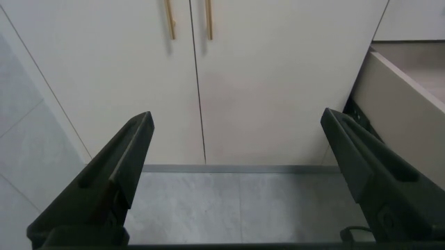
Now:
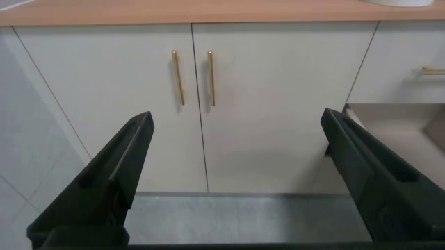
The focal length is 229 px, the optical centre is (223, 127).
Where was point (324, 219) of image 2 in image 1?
[337, 196]
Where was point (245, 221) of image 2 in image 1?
[247, 198]
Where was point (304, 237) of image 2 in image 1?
[314, 216]
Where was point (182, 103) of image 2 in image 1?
[173, 38]
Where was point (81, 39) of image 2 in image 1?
out of view
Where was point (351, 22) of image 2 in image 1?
out of view
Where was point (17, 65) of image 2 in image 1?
out of view
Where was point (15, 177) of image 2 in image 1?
out of view
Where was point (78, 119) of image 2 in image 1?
[52, 66]
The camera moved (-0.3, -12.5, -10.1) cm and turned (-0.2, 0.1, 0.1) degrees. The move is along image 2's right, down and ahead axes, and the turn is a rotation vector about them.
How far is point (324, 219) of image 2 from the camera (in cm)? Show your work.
Match in image 1: (337, 196)
Lens distortion: small
Corrected for the turn = (337, 196) rotated by (0.2, -0.1, -0.1) degrees = (337, 195)
Shift in y = 195 − 219 = -24 px
Pixels from centre = 195 − 127 = 68 px
Depth = (focal length × move down − pixels from centre × move ahead) / shift = (229 × (-12.5) − 68 × (-10.1)) / (-24) = (-2862.5 − (-686.8)) / (-24) = -2175.7 / (-24) = 90.7 cm
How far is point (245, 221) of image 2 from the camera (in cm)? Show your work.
Match in image 1: (247, 198)
Lens distortion: small
Corrected for the turn = (247, 198) rotated by (0.2, -0.1, -0.1) degrees = (247, 197)
Shift in y = 197 − 221 = -24 px
Pixels from centre = 197 − 127 = 70 px
Depth = (focal length × move down − pixels from centre × move ahead) / shift = (229 × (-12.5) − 70 × (-10.1)) / (-24) = (-2862.5 − (-707)) / (-24) = -2155.5 / (-24) = 89.8 cm
